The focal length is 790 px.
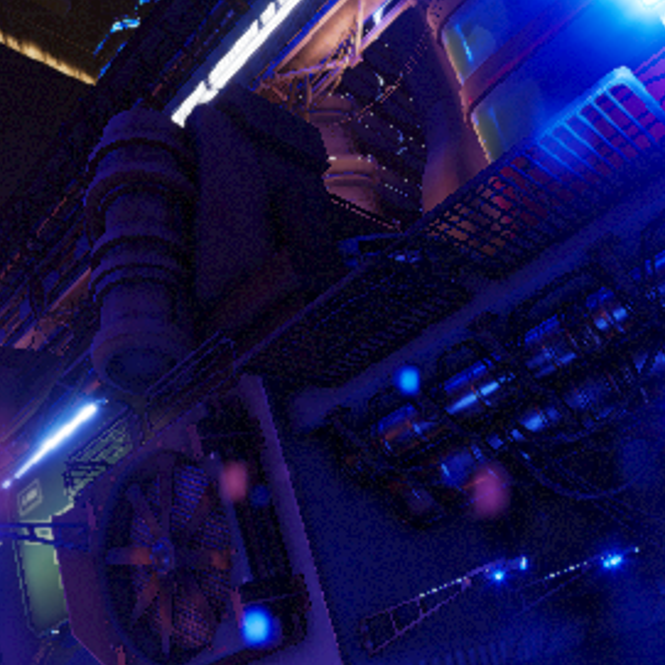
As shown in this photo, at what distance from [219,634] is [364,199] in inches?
1542

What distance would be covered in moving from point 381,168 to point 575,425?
39.4 meters

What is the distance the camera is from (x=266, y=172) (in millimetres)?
27049

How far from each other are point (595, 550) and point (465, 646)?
10.1 meters

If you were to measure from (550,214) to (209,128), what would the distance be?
1667 cm

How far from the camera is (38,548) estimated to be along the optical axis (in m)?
26.0

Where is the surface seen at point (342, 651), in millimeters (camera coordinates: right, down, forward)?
(158, 5007, 11552)

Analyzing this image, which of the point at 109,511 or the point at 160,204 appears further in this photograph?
the point at 160,204

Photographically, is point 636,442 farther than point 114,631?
Yes

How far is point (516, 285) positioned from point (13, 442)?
2437 centimetres

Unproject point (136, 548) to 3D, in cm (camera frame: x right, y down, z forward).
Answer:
(-359, 401, 1393)

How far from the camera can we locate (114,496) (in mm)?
14580

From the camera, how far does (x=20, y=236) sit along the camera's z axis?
5672cm

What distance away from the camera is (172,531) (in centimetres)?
1374

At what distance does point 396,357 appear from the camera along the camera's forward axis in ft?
40.8

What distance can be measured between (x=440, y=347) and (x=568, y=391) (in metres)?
2.28

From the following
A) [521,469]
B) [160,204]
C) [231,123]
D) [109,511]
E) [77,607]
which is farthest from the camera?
[231,123]

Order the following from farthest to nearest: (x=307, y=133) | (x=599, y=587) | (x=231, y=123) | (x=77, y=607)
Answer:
1. (x=307, y=133)
2. (x=231, y=123)
3. (x=599, y=587)
4. (x=77, y=607)

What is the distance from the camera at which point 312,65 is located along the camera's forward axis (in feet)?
149

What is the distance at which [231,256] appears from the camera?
2319 cm

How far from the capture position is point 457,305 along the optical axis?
1185 cm

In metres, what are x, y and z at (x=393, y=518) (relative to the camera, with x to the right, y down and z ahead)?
(1.17, 3.59, 14.46)

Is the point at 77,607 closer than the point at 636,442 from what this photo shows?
Yes
